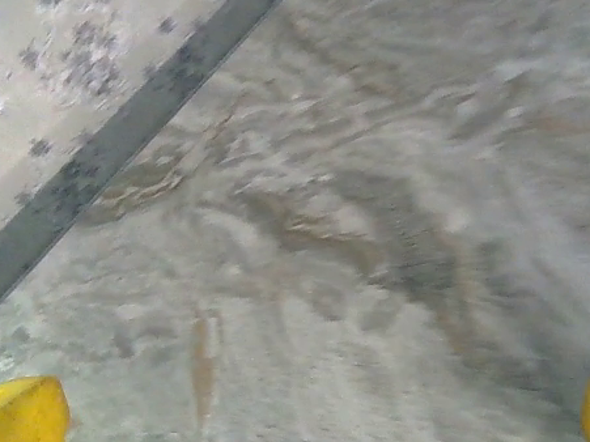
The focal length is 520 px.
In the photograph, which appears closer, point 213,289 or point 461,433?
point 461,433

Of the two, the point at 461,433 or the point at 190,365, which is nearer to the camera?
the point at 461,433

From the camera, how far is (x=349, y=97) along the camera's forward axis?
0.987ft

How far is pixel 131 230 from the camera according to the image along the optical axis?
28.0cm

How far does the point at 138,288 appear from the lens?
26.1 cm

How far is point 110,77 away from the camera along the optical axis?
32.7 cm

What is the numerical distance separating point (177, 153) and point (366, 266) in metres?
0.13

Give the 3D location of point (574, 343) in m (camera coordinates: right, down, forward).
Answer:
(0.118, 0.052, 0.212)

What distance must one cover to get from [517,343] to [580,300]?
0.04m

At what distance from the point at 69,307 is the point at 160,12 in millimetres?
198

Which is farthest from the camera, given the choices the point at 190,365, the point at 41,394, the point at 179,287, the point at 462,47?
the point at 462,47

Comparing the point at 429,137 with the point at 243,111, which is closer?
the point at 429,137

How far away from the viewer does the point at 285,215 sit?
0.27 metres

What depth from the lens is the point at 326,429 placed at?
0.698 feet

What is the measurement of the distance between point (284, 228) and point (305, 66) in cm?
11.5

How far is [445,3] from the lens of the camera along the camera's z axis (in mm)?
327

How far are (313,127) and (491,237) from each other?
0.12 m

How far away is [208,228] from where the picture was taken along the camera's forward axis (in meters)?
0.27

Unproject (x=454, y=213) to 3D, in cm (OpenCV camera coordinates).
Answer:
(7.9, -0.4, 25.1)

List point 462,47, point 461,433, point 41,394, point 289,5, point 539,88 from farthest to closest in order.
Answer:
1. point 289,5
2. point 462,47
3. point 539,88
4. point 461,433
5. point 41,394

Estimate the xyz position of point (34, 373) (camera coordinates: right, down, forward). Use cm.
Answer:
(-12.3, 7.2, 24.8)

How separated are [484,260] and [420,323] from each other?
4.3 cm

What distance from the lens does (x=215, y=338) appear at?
241mm
